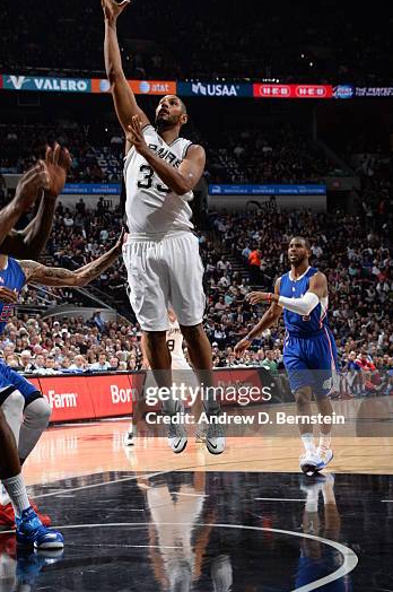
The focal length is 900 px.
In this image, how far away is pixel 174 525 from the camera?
6.06 m

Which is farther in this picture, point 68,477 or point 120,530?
point 68,477

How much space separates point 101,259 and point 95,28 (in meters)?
28.1

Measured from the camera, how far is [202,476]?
29.1 ft

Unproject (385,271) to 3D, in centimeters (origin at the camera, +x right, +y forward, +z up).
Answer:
(579, 2771, 74)

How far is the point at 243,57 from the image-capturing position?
34.4 metres

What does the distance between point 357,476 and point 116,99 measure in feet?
14.9

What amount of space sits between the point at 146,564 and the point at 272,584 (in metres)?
0.82

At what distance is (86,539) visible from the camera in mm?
5701

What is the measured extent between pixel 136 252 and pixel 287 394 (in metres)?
13.2

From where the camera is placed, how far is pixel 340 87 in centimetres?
3369

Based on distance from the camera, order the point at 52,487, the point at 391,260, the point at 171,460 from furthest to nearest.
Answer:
the point at 391,260 → the point at 171,460 → the point at 52,487

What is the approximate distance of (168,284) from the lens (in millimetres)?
6213

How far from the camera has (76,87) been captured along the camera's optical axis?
30129 millimetres

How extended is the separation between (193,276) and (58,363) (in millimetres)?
10829

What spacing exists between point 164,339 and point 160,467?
3.85 meters

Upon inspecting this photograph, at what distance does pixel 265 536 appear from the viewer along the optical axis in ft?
18.5

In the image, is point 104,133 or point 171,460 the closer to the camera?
point 171,460

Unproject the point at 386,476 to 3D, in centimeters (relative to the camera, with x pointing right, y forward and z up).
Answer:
(179, 854, -169)

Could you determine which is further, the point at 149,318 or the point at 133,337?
the point at 133,337

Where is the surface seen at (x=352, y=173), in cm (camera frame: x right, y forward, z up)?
(582, 3366, 456)

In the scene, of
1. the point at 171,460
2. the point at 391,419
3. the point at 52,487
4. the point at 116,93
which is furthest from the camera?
the point at 391,419

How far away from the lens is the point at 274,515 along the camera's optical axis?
6.40m
